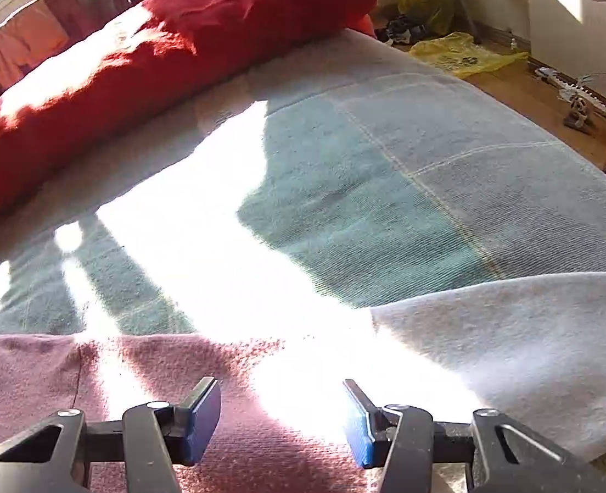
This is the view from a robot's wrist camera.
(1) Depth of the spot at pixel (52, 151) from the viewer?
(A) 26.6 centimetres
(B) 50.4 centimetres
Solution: (B) 50.4 centimetres
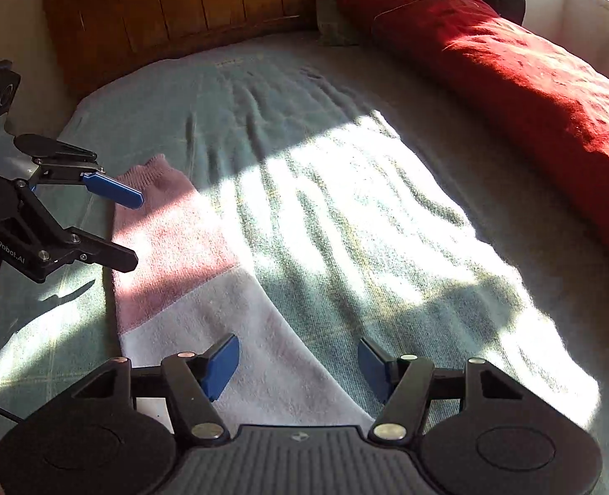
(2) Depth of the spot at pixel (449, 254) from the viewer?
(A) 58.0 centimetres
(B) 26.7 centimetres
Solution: (B) 26.7 centimetres
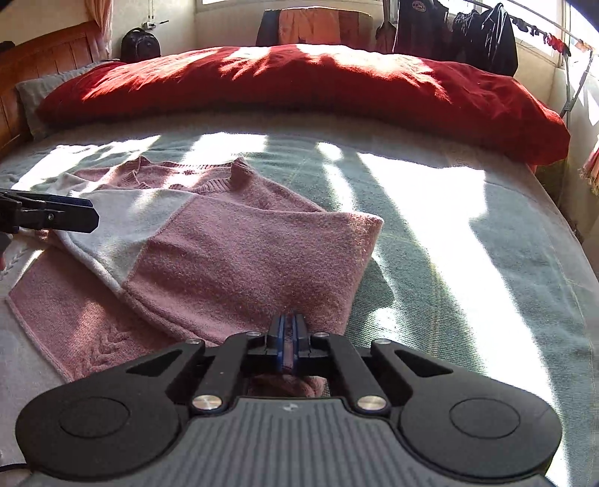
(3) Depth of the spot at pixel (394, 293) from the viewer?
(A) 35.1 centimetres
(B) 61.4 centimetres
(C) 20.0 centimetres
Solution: (C) 20.0 centimetres
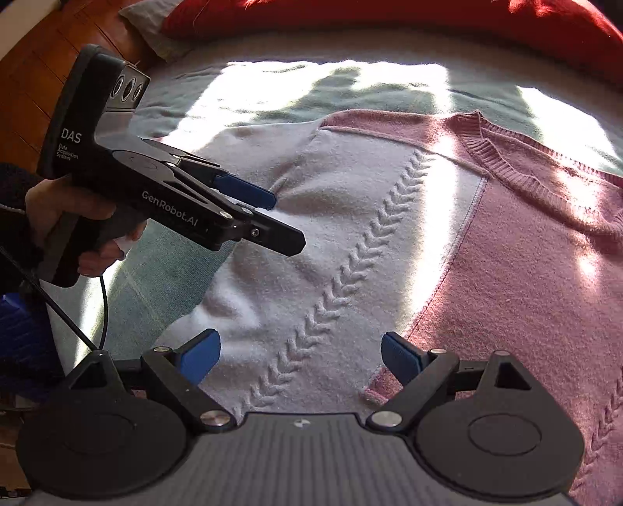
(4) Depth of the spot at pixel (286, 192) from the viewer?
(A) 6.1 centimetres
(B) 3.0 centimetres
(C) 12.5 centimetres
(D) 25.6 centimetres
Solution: (D) 25.6 centimetres
